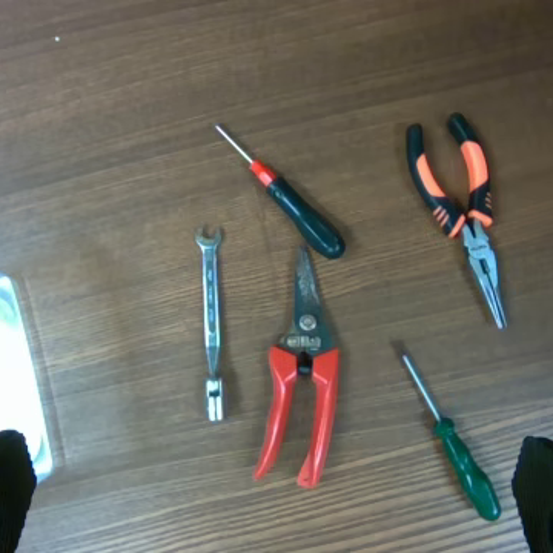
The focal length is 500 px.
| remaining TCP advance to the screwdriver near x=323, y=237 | 278 millimetres. |
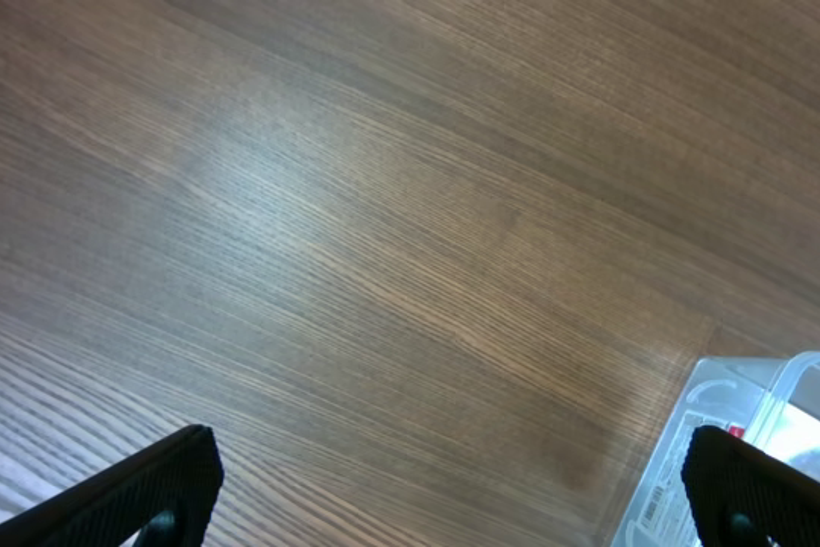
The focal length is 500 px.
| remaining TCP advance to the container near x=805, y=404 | 207 millimetres. |
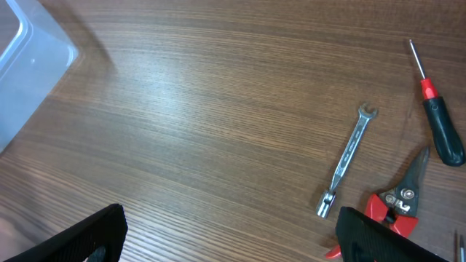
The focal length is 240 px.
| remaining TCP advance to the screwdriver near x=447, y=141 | 152 millimetres. |
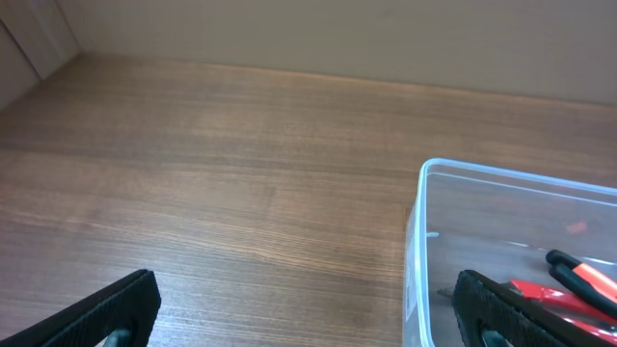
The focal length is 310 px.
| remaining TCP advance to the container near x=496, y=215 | 213 millimetres. |
